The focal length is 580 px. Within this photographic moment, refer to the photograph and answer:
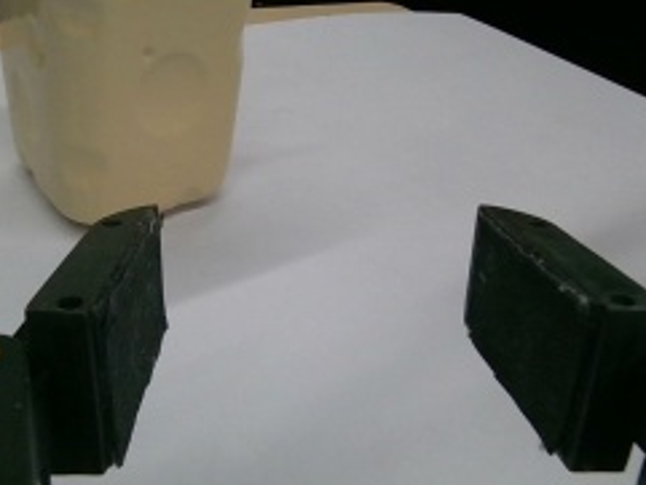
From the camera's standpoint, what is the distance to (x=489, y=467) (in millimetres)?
192

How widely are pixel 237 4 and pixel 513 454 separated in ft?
0.613

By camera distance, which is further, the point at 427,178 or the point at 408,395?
the point at 427,178

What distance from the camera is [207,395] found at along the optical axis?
188 millimetres

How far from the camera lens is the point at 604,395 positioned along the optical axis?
0.259 feet

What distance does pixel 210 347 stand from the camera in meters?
0.204

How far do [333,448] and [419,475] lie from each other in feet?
0.091

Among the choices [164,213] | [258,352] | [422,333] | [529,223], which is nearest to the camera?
[529,223]

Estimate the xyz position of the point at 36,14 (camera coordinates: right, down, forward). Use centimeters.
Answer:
(-9.6, -7.6, 18.7)

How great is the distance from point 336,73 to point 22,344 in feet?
1.291

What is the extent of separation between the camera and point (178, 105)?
221 mm

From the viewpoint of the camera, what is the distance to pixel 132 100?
0.206 m

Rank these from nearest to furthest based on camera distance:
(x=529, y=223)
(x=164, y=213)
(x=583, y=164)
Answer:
1. (x=529, y=223)
2. (x=164, y=213)
3. (x=583, y=164)

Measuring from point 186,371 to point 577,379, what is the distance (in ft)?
0.464

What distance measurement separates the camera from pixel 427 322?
0.791 ft

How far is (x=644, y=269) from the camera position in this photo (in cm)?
31.0

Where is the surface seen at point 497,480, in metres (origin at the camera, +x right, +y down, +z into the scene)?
(0.055, 0.076, 0.188)

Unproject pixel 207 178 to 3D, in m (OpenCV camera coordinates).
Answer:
(-0.052, -0.029, 0.257)

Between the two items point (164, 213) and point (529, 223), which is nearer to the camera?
point (529, 223)

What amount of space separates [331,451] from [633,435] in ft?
0.384

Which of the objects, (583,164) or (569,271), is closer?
(569,271)

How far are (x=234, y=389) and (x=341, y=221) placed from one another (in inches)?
4.64

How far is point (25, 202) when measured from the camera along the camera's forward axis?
24.5 cm
